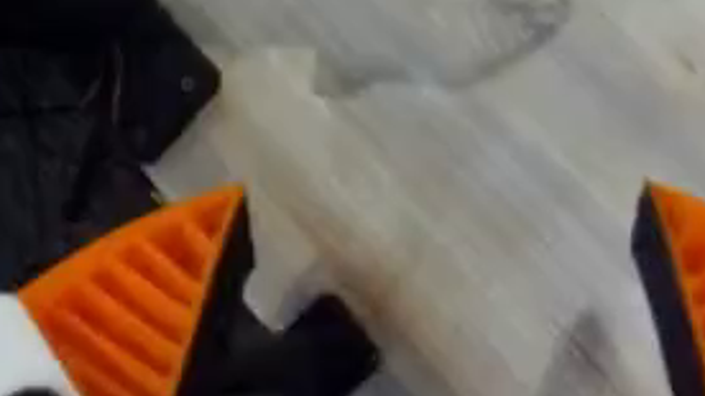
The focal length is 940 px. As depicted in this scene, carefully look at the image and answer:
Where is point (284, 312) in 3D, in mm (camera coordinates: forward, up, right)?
(485, -59, -34)

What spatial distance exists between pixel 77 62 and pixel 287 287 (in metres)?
0.192

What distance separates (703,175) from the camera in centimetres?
40.0

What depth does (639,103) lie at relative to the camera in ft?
1.362

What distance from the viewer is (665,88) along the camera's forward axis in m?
0.411

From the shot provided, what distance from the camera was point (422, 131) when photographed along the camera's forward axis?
46.2 cm

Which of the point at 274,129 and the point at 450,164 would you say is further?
the point at 274,129

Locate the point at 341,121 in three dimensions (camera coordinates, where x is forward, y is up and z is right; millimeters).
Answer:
(483, 40, -5)

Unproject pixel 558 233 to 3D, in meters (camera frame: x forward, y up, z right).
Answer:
(0.426, -0.016, 0.095)

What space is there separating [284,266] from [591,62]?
18.7 centimetres

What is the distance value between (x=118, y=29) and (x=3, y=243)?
4.919 ft

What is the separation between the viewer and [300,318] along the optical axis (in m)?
0.470

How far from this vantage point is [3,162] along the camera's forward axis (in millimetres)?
1945

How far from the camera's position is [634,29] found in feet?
1.377

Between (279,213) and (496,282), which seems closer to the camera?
(496,282)

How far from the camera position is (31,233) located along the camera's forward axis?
6.205 ft

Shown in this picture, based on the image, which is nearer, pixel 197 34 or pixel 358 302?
pixel 358 302

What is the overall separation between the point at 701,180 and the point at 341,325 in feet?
0.600

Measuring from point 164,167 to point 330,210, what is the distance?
0.108 metres

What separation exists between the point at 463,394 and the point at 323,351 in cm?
7.0

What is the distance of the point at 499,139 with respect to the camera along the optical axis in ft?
1.456
